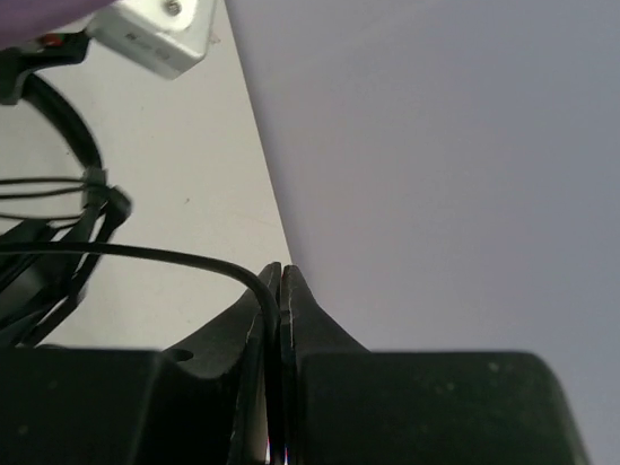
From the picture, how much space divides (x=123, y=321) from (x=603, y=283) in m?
0.52

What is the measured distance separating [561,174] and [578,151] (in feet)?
0.09

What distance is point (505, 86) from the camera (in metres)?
0.50

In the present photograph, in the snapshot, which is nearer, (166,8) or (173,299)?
(166,8)

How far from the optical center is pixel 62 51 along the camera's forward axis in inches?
7.30

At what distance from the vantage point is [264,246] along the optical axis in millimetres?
664

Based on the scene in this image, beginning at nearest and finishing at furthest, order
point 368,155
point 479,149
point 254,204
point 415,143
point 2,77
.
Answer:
1. point 2,77
2. point 479,149
3. point 415,143
4. point 368,155
5. point 254,204

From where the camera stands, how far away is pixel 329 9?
0.60m

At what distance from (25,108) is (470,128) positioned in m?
0.48

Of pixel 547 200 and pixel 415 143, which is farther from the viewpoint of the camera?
pixel 415 143

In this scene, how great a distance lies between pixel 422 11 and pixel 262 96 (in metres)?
0.27

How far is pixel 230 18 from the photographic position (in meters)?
0.70

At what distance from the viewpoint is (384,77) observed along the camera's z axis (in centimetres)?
57.6

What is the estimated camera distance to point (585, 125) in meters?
0.46

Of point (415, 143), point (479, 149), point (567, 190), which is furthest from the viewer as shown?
point (415, 143)

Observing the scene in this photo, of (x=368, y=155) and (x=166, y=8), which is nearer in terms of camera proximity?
(x=166, y=8)

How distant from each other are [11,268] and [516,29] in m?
0.52

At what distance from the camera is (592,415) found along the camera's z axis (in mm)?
507

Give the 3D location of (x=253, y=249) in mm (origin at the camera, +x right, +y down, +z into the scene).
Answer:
(-82, 25, 644)

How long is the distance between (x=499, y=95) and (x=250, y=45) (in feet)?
1.28

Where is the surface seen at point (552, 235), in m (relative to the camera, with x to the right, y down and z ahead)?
(0.271, 0.003, 0.497)

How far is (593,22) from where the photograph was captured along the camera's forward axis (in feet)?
1.45

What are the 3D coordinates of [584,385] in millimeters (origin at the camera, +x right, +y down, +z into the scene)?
(311, 173, 506)
